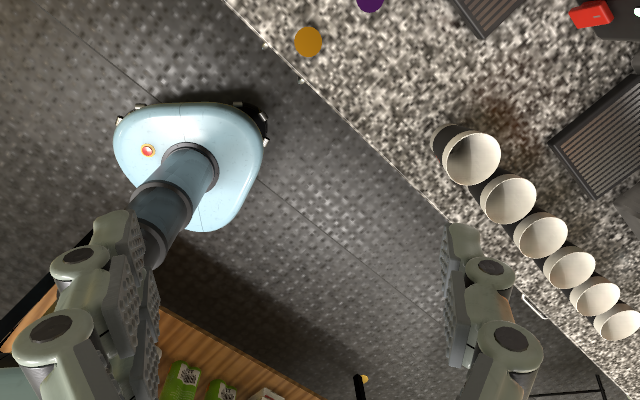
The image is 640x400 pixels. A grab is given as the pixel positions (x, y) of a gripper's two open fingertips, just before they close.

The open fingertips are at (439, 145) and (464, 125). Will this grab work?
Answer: No

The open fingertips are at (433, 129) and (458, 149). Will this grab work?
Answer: Yes

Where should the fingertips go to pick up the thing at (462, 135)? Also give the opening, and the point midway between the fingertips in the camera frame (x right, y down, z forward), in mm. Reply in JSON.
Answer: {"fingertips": [[429, 162], [470, 117]], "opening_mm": 81, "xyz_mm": [184, -85, 497]}

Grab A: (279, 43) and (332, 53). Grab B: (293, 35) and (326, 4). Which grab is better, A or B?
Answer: A

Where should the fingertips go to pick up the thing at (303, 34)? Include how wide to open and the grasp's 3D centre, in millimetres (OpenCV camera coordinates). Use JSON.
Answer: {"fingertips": [[292, 56], [323, 25]], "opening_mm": 58, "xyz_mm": [-17, -218, 482]}

